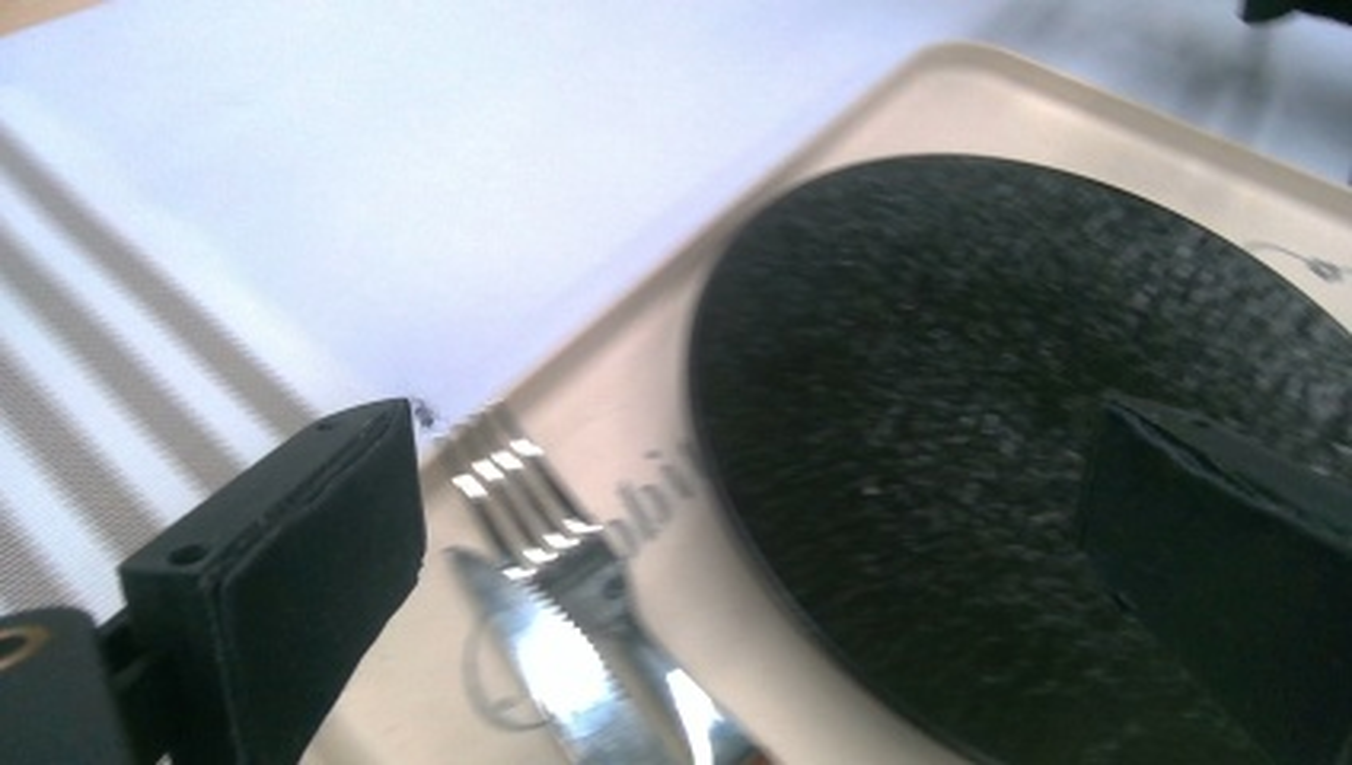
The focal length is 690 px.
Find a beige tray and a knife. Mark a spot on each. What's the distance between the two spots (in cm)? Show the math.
Beige tray: pixel (970, 103), depth ≈ 32.3 cm
Knife: pixel (604, 731), depth ≈ 15.4 cm
Gap across the image ≈ 25.9 cm
Depth gap = 32.3 − 15.4 = 16.9 cm
Distance = √(gap across the image² + depth gap²) = √(25.9² + 16.9²) = 30.9 cm
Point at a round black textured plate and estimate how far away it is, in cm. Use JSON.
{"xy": [951, 294], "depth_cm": 22.5}
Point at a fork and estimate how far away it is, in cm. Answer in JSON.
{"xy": [550, 549], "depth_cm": 17.8}
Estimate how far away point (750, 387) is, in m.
0.201
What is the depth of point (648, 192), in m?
0.272
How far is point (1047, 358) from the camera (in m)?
0.216
